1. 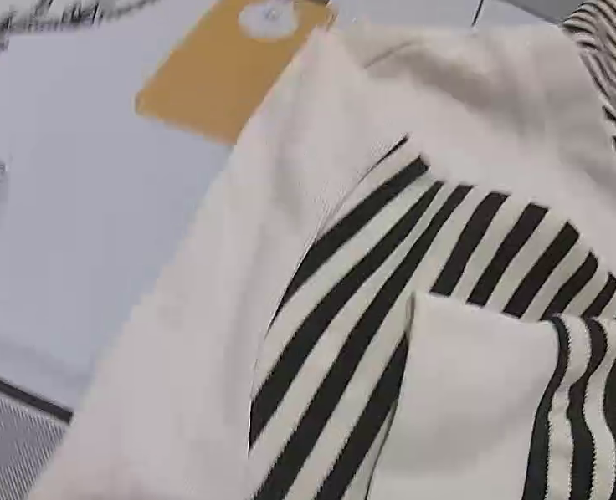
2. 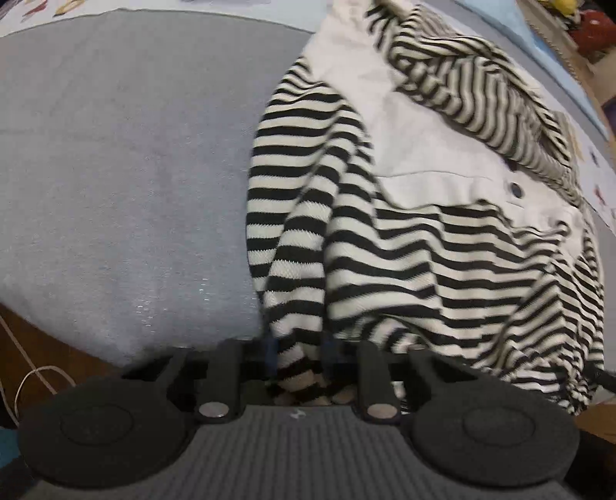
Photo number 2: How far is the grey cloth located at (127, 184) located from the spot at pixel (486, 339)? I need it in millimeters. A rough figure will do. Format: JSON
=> {"answer_mm": 302}
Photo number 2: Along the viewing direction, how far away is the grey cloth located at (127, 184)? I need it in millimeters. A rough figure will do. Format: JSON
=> {"answer_mm": 175}
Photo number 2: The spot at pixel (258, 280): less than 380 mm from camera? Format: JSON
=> {"answer": true}
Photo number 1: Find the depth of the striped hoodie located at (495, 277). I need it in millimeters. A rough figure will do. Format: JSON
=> {"answer_mm": 219}
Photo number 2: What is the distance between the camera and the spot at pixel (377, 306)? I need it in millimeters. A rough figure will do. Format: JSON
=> {"answer_mm": 154}
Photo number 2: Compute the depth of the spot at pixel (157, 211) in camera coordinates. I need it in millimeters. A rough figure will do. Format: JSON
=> {"answer_mm": 177}
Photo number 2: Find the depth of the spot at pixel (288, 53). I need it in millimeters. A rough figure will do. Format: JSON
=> {"answer_mm": 234}
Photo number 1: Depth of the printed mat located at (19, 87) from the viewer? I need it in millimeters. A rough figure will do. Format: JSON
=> {"answer_mm": 259}
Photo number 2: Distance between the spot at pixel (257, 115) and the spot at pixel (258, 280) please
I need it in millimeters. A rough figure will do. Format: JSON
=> {"answer_mm": 133}
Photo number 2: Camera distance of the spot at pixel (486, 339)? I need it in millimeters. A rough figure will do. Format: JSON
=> {"answer_mm": 192}
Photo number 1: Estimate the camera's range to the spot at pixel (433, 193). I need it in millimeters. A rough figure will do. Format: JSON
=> {"answer_mm": 247}
